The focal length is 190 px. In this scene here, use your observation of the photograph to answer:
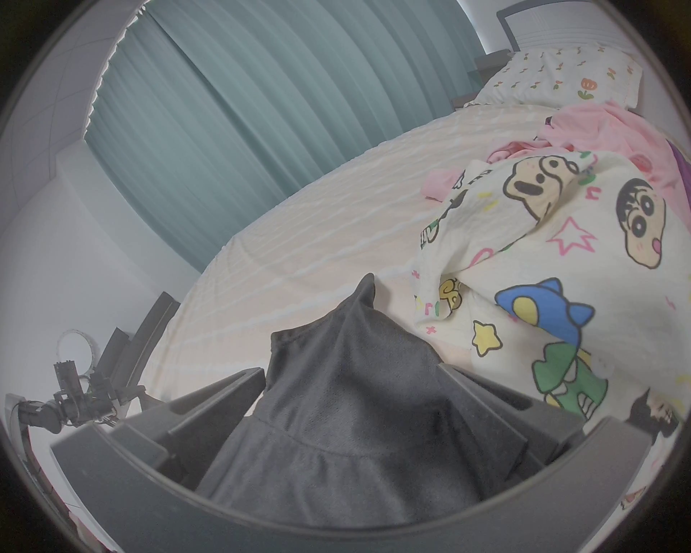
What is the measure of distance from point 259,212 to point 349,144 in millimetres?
886

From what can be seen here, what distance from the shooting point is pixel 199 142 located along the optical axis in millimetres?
966

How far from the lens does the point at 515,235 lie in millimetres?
70

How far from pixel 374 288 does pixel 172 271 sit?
2.599 m

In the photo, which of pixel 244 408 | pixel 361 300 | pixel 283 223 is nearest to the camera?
pixel 244 408

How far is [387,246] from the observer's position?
0.221m

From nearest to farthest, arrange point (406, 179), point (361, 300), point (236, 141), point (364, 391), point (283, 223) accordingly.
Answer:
point (364, 391), point (361, 300), point (406, 179), point (283, 223), point (236, 141)

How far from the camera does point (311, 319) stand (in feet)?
0.675

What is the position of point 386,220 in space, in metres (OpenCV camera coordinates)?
(0.060, -0.082, 0.261)

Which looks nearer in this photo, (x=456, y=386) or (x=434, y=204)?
(x=456, y=386)

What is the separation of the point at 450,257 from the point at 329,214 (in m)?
0.352

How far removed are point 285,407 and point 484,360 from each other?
0.494 feet

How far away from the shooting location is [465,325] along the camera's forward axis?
0.110 m

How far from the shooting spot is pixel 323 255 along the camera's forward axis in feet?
0.954

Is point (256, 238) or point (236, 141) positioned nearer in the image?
point (256, 238)

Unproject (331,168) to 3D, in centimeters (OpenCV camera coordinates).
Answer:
(-9.1, -72.6, 114.4)

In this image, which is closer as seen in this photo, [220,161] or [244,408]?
[244,408]

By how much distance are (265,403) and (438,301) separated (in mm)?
169

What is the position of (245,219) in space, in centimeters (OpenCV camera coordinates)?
(-86.3, -49.3, 146.6)

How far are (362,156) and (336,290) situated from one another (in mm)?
748

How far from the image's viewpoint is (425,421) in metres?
0.082

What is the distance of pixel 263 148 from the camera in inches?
41.21

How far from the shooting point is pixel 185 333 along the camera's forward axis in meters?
0.449
